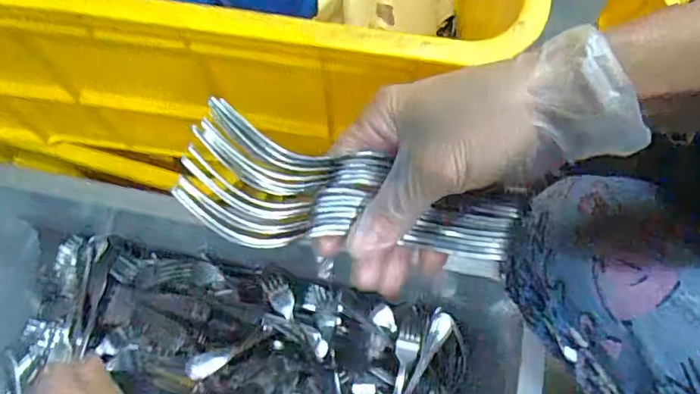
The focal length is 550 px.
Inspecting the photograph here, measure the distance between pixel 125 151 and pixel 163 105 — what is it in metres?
0.138

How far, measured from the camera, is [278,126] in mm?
424

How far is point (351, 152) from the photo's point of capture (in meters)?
0.285

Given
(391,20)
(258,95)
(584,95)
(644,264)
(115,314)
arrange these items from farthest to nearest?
(115,314)
(391,20)
(258,95)
(644,264)
(584,95)

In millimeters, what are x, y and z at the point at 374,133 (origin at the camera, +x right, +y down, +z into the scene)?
(12, -32, 280)

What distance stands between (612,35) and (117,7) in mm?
251

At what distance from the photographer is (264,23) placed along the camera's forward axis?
29.3 cm

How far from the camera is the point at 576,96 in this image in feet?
0.775

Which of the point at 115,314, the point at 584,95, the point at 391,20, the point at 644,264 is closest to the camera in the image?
the point at 584,95

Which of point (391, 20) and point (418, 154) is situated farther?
point (391, 20)

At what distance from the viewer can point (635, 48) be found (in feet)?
0.801

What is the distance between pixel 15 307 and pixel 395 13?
1.631 feet

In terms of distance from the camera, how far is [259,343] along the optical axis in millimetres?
613

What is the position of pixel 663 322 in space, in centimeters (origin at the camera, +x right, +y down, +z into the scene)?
(19.2, 7.7, 33.9)

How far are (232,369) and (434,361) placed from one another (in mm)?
229

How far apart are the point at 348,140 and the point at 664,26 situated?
15.1cm

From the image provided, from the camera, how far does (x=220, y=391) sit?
59.8 cm

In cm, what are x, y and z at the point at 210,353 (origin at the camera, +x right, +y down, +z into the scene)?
(-15.3, 17.1, 60.5)

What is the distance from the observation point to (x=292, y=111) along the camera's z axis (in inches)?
16.46

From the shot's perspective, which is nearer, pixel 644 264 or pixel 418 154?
pixel 418 154

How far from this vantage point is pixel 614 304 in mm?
357

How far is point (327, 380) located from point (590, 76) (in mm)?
477
